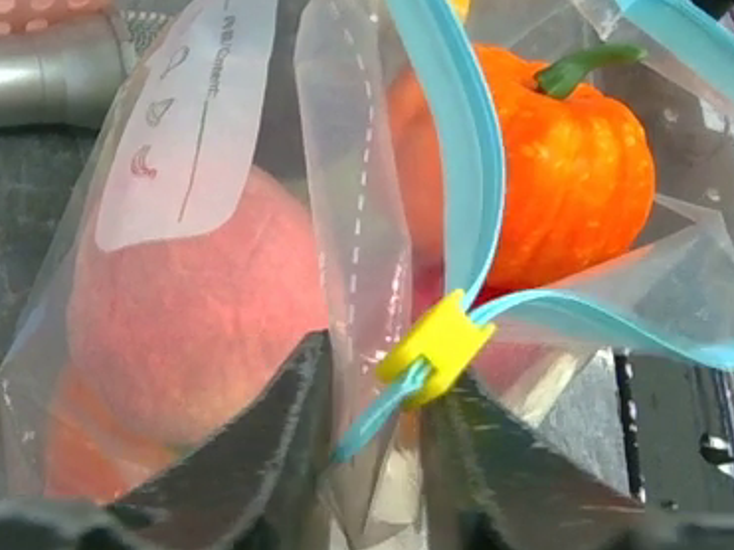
How far away from the viewer does the teal-blue zipper strip at pixel column 465, row 141 sit in metres?
~0.137 metres
How far away from the viewer does point column 4, row 283 sit in metres?
~0.313 metres
How far away from the viewer does point column 628, row 169 sit in metres?
~0.223 metres
How far away from the viewer does point column 279, row 80 sit in metres?
~0.196 metres
How far away from the viewer does point column 452, row 446 sit in metres?
~0.101 metres
